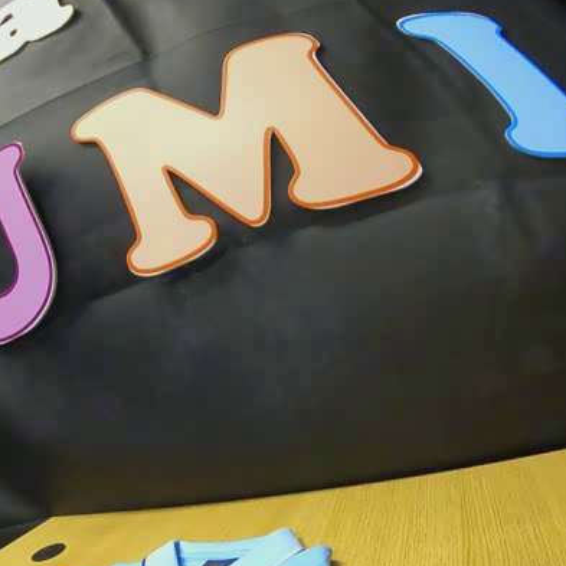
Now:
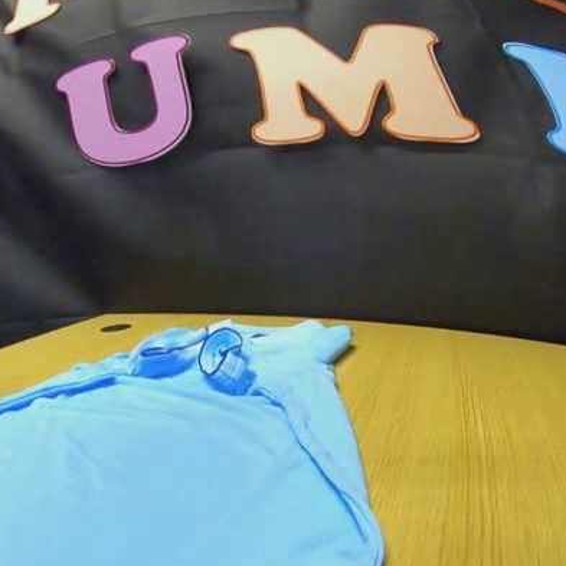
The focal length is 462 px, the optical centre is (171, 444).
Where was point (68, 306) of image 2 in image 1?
[10, 514]
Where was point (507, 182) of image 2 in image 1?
[481, 226]
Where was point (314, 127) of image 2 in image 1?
[202, 231]
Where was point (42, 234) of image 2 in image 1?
out of view
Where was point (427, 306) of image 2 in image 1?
[423, 441]
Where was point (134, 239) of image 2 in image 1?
[44, 432]
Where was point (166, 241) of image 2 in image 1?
[78, 428]
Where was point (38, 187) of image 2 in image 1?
out of view
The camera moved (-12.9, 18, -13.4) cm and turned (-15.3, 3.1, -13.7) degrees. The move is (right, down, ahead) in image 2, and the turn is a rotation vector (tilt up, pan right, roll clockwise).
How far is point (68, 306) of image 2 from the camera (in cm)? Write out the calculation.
Same point in image 1: (10, 514)
Lens distortion: too large to triangulate
Estimated depth ≈ 90.7 cm
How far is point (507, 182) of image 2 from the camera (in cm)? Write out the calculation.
Same point in image 1: (481, 226)
Lens distortion: too large to triangulate
Estimated depth ≈ 43.4 cm
